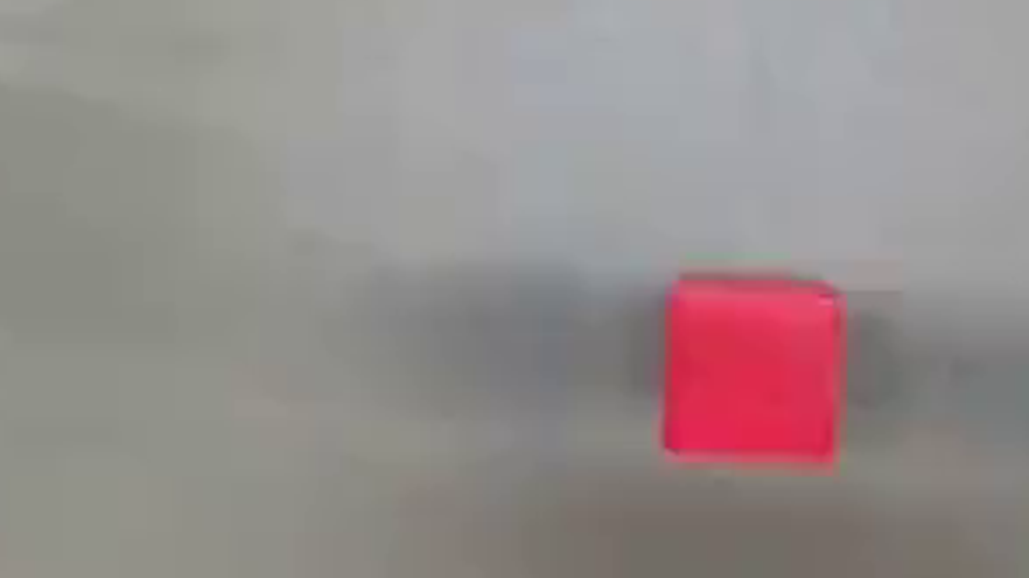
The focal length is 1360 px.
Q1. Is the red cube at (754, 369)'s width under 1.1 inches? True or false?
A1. False.

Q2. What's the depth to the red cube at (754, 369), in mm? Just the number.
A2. 388

